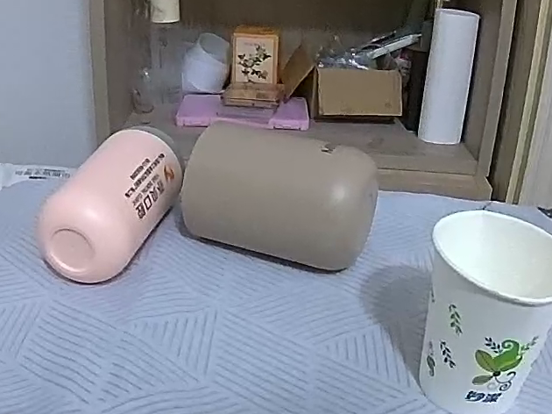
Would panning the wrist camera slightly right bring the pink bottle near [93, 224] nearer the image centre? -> No
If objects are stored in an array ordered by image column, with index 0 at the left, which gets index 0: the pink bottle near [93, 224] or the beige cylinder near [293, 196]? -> The pink bottle
